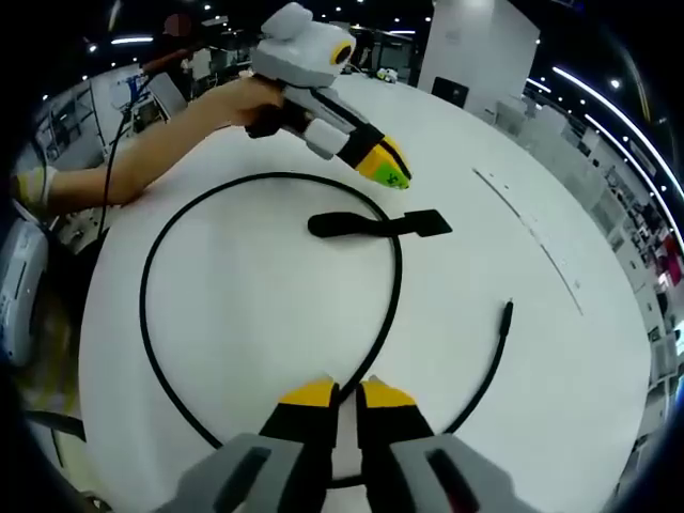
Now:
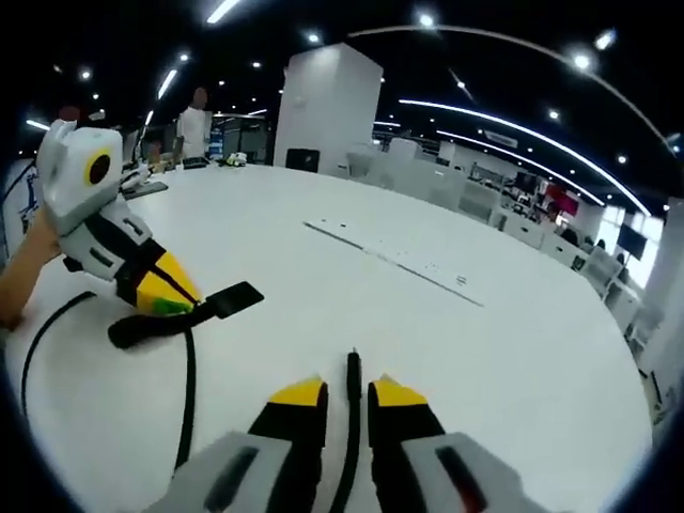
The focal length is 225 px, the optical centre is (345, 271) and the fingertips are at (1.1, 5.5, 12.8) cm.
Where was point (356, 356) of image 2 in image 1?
[511, 305]
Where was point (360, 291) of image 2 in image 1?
[517, 257]
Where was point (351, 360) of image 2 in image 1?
[507, 306]
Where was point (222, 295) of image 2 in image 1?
[417, 216]
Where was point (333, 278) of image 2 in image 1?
[500, 236]
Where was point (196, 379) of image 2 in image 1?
[400, 286]
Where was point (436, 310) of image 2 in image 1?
[557, 299]
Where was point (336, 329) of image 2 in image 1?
[499, 280]
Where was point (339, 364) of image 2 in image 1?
[498, 307]
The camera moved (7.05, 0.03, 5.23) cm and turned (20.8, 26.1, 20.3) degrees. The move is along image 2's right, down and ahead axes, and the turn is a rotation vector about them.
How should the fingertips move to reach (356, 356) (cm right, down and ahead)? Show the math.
Match in image 1: (511, 305)
Lens distortion: too large to triangulate
Depth by eye ≈ 13.7 cm
Right of the camera ≈ 0.7 cm
Down from the camera ≈ 5.4 cm
Offset = (right, down, depth) - fingertips = (0.7, 5.4, 13.7) - (1.1, 5.5, 12.8) = (-0.4, -0.1, 0.9) cm
Between the fingers? maybe
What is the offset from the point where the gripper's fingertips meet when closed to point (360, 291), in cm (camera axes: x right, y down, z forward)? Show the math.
Match in image 1: (517, 257)
Lens distortion: too large to triangulate
Depth by eye ≈ 21.8 cm
Right of the camera = (x - centre x) · depth / focal length = (360 - 345) · 21.8 / 225 = 1.5 cm
Down from the camera = (y - centre y) · depth / focal length = (291 - 271) · 21.8 / 225 = 1.9 cm
Offset = (right, down, depth) - fingertips = (1.5, 1.9, 21.8) - (1.1, 5.5, 12.8) = (0.4, -3.6, 9.0) cm
Between the fingers? no
